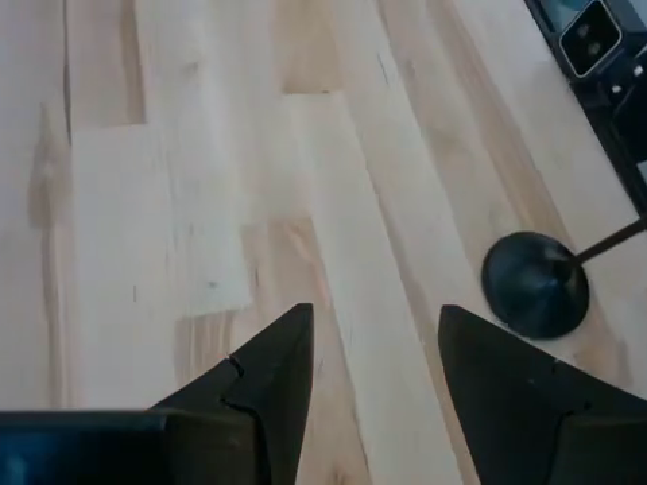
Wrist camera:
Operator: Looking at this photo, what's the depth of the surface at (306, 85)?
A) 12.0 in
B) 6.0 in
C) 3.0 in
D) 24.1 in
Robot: A
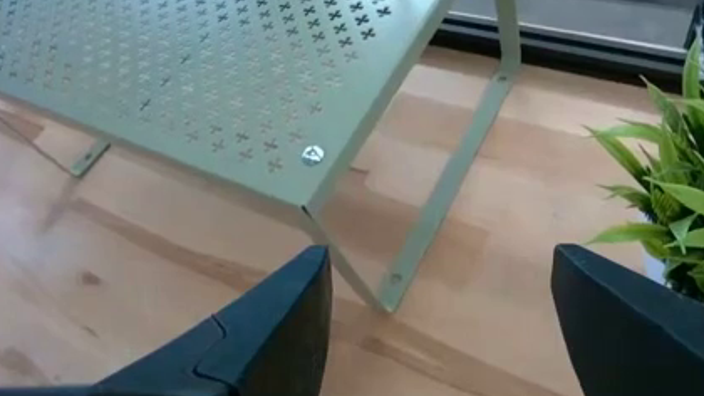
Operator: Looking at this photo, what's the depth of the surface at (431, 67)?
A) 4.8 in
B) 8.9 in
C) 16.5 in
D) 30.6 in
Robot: C
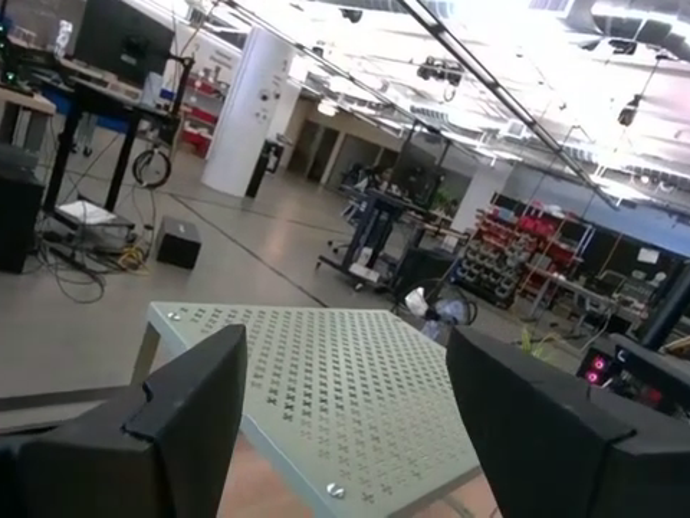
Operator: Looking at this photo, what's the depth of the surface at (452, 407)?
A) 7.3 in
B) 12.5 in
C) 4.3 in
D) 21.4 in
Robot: B
